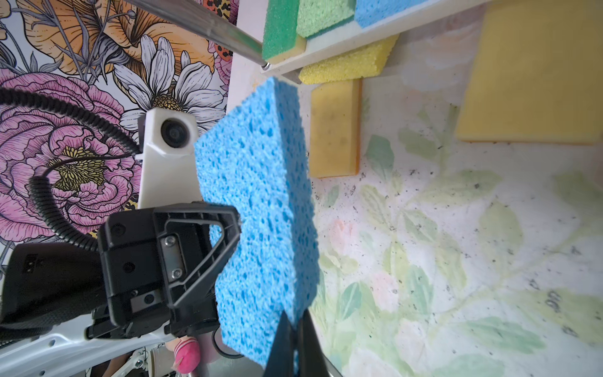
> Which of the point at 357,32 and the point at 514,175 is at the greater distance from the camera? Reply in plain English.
The more distant is the point at 357,32.
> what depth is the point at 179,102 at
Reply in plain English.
It's roughly 56.2 centimeters from the lens.
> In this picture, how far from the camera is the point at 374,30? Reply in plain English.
It's about 17.9 centimeters away.
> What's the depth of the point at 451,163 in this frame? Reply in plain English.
The depth is 18.7 centimeters.
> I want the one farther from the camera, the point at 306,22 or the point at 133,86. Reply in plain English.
It would be the point at 133,86.
